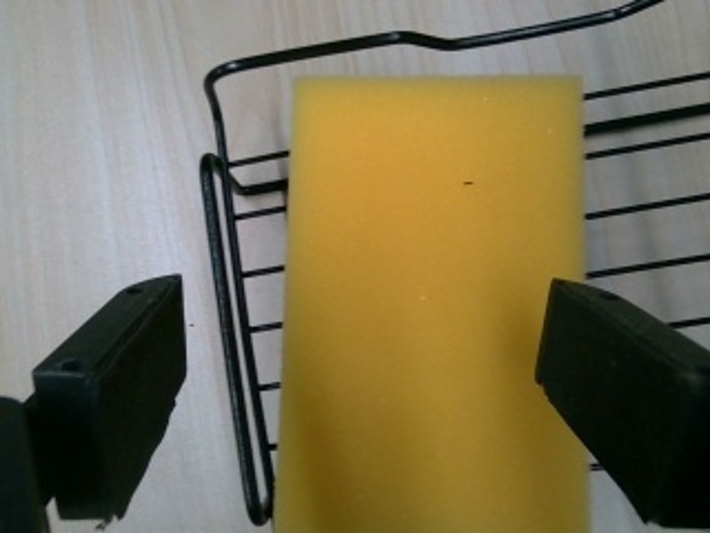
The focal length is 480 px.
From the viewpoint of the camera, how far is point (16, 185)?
18.4 centimetres

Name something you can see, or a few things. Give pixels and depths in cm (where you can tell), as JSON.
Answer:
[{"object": "yellow sponge", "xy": [431, 300], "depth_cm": 11.1}, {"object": "black wire rack", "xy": [227, 334]}]

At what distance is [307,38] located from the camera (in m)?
0.189

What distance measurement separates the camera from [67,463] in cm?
5.9

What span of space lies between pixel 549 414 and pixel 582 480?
17 mm

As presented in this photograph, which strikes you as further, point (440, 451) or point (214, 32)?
point (214, 32)

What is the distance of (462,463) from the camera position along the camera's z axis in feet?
0.355

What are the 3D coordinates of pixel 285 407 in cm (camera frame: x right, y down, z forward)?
(-1.6, 3.3, 11.1)

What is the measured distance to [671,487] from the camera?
0.066 m

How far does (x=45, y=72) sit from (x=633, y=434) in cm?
23.0

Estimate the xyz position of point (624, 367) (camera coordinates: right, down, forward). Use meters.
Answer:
(0.039, 0.015, 0.073)

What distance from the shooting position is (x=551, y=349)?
89mm

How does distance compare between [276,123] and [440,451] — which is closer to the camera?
[440,451]

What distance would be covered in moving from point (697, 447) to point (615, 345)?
0.053 feet

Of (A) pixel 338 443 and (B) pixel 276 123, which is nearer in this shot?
(A) pixel 338 443

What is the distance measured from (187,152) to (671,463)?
17.5 centimetres

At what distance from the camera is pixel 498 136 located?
0.115 metres

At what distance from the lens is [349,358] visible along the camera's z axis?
0.111m
